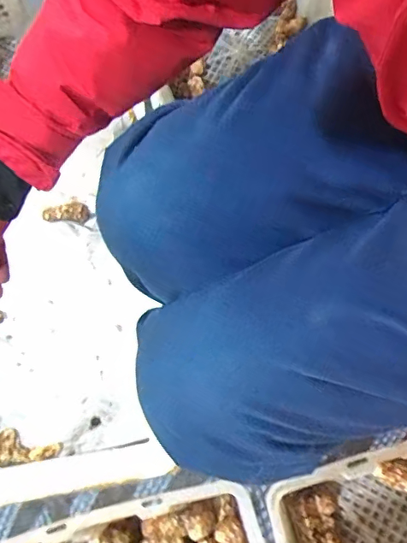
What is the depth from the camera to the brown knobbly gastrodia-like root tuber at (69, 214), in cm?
77.7
